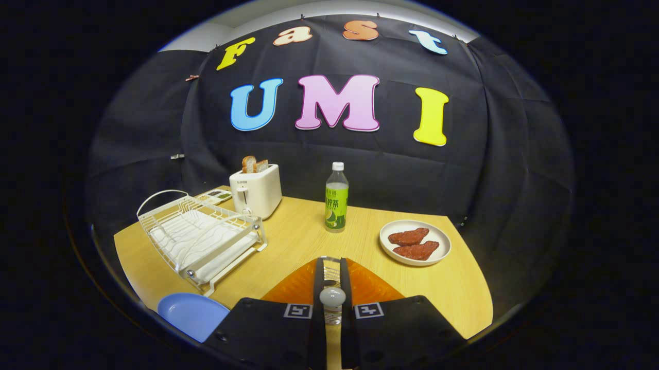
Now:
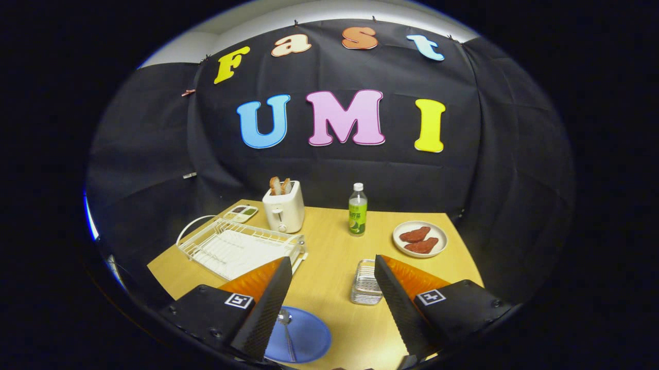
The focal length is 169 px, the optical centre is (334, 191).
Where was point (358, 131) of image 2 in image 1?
[349, 116]
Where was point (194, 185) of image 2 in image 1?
[181, 167]
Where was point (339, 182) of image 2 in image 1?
[325, 170]
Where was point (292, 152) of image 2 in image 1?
[278, 136]
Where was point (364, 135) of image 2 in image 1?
[356, 120]
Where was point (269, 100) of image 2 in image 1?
[262, 84]
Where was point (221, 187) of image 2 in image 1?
[206, 171]
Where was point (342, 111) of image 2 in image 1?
[334, 94]
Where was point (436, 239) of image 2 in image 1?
[436, 244]
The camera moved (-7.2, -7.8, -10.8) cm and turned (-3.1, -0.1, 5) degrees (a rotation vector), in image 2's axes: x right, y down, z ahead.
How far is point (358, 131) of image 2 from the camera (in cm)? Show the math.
Match in image 1: (349, 116)
Lens distortion: too large to triangulate
Depth by eye ≈ 69.4 cm
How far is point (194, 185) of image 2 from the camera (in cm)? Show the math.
Match in image 1: (181, 167)
Lens distortion: too large to triangulate
Depth by eye ≈ 86.3 cm
